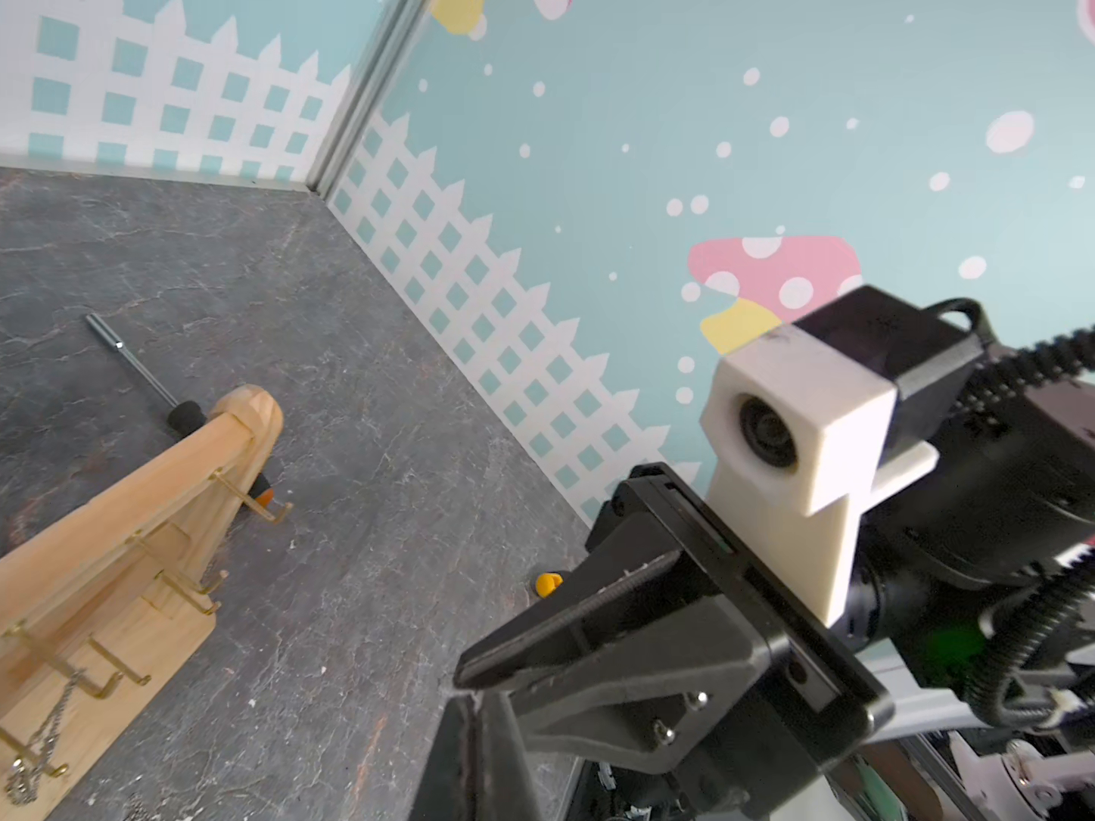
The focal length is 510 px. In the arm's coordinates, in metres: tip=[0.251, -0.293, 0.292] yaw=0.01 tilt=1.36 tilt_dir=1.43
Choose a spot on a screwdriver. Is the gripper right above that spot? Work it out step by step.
Screwdriver: pixel (187, 411)
Where the gripper would land: below the picture
Gap right in the picture ~ -0.099 m
Gap up in the picture ~ 0.276 m
Picture right, in the arm's axes = (cos(yaw), sin(yaw)) = (cos(0.01), sin(0.01)) = (1.000, 0.010)
Picture up, in the arm's axes = (-sin(yaw), cos(yaw)) = (-0.010, 1.000)
Move = gap right * picture right + gap up * picture up = -0.099 * (1.000, 0.010) + 0.276 * (-0.010, 1.000) = (-0.102, 0.275) m
Goal = tip + move = (0.251, -0.293) + (-0.102, 0.275) = (0.149, -0.018) m
Length of the move = sqrt((-0.102)**2 + 0.275**2) = 0.293 m
Lined up (within 0.02 m)? 0.293 >= 0.02, so no
